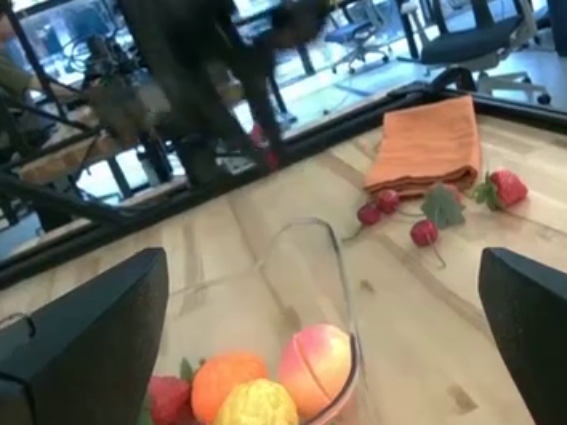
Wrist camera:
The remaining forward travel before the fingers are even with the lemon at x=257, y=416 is 11.5 centimetres.
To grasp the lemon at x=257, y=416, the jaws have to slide left.
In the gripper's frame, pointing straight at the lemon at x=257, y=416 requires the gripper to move down.
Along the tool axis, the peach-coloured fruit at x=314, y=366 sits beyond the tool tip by 14.6 centimetres.
